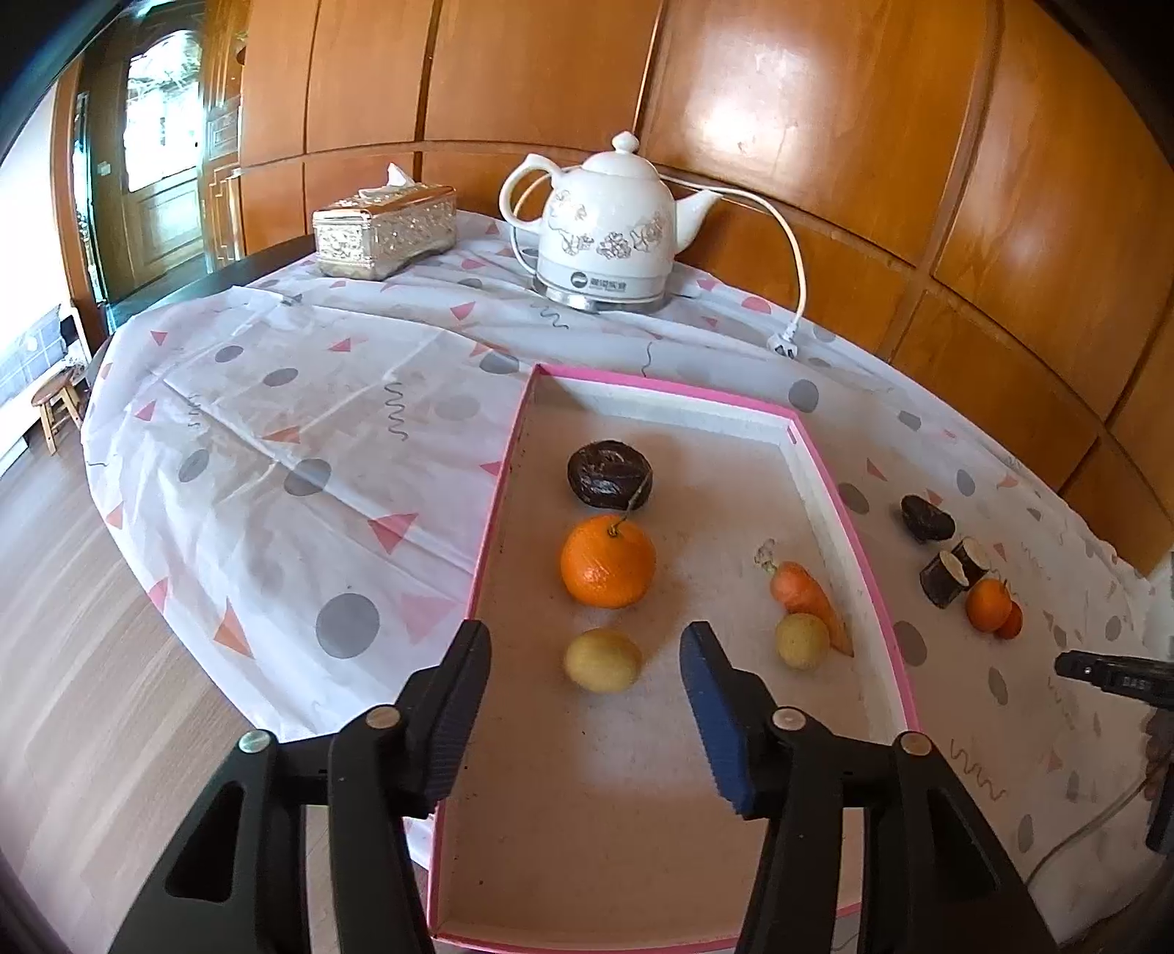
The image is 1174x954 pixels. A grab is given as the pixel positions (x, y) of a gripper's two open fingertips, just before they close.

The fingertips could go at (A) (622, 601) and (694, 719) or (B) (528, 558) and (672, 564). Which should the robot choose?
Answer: B

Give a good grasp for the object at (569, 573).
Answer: [[531, 554], [675, 603]]

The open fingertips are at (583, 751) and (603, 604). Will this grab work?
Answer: No

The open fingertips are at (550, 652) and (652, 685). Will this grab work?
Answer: Yes

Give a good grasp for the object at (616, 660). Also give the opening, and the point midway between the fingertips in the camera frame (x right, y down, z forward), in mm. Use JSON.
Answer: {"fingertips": [[538, 689], [655, 655]], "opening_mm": 50, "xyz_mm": [6, 64, 170]}

